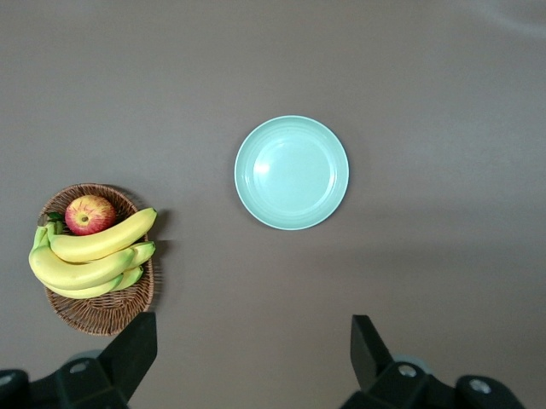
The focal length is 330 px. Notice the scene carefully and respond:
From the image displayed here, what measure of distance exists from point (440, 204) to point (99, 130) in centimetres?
63.6

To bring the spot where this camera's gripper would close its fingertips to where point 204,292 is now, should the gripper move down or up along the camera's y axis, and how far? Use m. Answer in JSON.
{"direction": "down", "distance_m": 0.097}

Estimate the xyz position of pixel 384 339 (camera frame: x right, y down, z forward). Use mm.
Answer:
(204, 247, 618)

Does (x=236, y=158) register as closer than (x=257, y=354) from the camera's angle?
Yes

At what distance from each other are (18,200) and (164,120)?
1.038ft

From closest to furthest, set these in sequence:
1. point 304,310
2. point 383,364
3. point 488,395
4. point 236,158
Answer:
point 488,395
point 383,364
point 236,158
point 304,310

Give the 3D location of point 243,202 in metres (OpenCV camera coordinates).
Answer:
(-0.056, -0.010, 0.579)

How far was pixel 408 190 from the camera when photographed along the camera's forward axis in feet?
1.958

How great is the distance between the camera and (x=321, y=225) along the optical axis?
1.983ft

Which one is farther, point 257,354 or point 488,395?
point 257,354

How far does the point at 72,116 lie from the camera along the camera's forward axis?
1.968 ft

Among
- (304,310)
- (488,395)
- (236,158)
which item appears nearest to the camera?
(488,395)

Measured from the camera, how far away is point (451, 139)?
23.16 inches

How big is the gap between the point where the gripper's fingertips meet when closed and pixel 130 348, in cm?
6.1

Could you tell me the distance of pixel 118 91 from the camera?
595mm

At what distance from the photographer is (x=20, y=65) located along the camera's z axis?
23.40 inches

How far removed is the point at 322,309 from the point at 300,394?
0.175 meters

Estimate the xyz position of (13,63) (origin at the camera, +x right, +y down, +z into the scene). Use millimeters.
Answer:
(-475, -262, 594)

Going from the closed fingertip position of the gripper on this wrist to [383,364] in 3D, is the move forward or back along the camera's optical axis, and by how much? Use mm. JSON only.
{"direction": "back", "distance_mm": 50}

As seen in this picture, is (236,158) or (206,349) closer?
(236,158)

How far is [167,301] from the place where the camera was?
624 mm

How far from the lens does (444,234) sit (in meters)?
0.601

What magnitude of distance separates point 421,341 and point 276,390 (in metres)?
0.289

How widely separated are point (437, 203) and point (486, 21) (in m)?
0.326

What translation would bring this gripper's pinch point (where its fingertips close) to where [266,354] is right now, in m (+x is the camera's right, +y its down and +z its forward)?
(-0.007, 0.217, 0.463)

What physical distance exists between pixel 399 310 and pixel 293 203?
28.3cm

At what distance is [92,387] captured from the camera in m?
0.092
